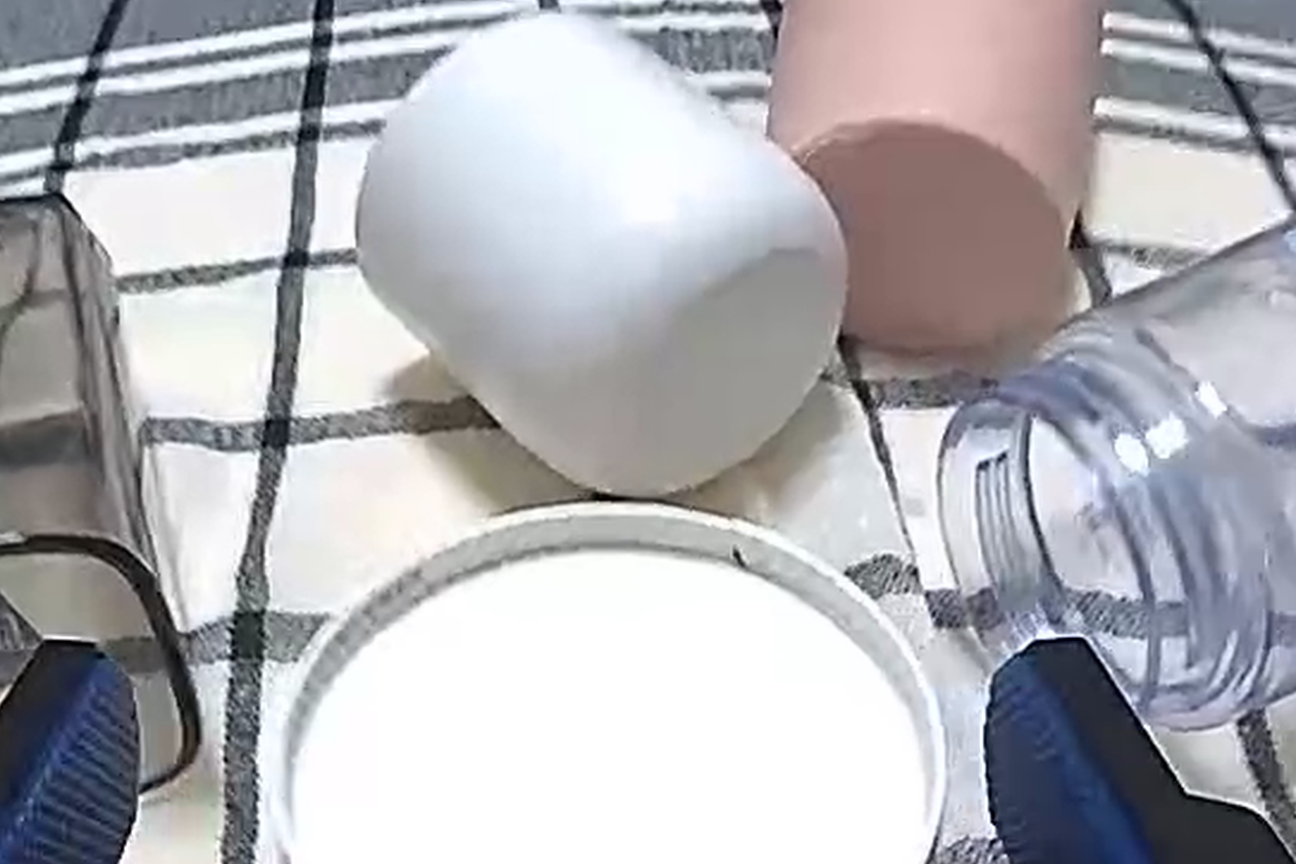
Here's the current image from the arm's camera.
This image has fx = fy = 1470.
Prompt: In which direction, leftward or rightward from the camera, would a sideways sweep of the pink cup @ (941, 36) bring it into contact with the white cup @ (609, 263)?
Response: Leftward

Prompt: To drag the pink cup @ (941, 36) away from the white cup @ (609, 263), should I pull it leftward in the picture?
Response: No

